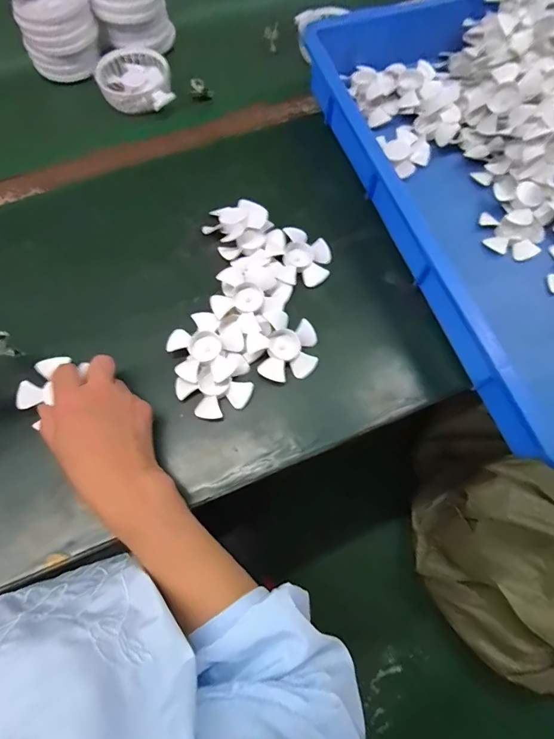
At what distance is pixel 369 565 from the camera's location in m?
1.083

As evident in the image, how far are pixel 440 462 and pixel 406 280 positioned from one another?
2.326ft

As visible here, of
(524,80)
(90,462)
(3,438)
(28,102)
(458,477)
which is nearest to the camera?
(90,462)

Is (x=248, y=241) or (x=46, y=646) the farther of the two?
(x=248, y=241)

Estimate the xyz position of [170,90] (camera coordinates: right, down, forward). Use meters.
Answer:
(-0.135, -0.354, 0.514)

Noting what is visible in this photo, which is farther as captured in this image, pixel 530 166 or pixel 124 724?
pixel 530 166

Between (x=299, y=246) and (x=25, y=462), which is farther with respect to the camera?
(x=299, y=246)

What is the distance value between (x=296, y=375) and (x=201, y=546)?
0.584ft

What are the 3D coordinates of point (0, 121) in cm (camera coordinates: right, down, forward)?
(-38.1, -34.3, 55.9)

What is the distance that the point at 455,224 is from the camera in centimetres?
46.6

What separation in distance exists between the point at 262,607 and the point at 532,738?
97.0cm

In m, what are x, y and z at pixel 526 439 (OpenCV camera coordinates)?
(0.220, 0.062, 0.357)

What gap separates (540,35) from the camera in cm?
47.4

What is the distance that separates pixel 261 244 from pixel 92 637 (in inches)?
14.72

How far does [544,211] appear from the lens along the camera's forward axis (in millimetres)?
457

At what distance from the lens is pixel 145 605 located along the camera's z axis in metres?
0.286

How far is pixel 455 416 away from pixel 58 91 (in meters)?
1.011

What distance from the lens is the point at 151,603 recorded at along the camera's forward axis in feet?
0.941

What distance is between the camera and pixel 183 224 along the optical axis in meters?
0.463

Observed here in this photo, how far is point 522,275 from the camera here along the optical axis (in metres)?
0.446

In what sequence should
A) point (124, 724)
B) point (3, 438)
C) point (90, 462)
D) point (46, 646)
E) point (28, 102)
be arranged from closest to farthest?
point (124, 724) < point (46, 646) < point (90, 462) < point (3, 438) < point (28, 102)

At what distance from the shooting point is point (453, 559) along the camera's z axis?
917 mm

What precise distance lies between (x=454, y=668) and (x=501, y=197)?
0.988m
